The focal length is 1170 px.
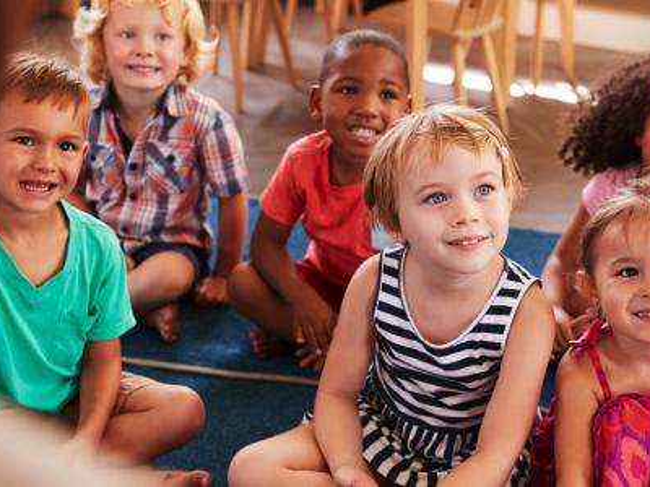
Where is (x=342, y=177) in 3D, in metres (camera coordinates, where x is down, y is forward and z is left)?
(-0.12, 2.13, -0.03)

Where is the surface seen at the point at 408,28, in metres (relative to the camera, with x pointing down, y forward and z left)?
(-0.60, 3.26, -0.23)

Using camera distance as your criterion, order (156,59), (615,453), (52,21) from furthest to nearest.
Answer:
(52,21)
(156,59)
(615,453)

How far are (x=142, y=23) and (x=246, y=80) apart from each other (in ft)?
5.85

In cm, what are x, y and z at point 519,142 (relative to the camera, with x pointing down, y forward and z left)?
(-30, 351, -58)

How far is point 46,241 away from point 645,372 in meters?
0.84

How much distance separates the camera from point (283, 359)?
2.17 meters

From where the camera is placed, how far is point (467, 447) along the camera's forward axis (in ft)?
5.26

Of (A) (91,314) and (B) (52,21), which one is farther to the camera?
(B) (52,21)

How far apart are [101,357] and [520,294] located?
0.61 metres

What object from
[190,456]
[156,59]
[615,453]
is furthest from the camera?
[156,59]

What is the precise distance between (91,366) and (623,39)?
11.5ft

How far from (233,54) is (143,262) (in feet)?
4.76

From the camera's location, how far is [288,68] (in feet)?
13.0

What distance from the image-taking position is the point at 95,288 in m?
1.67

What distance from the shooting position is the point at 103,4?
2.30m

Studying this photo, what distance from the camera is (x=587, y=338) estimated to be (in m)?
1.63

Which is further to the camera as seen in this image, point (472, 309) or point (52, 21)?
point (52, 21)

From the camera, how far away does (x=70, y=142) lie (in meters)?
1.65

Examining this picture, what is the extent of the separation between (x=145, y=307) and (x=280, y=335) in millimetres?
274

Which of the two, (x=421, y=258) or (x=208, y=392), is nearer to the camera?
(x=421, y=258)

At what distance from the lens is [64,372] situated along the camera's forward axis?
1679mm

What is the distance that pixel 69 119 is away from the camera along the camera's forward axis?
1.61 metres
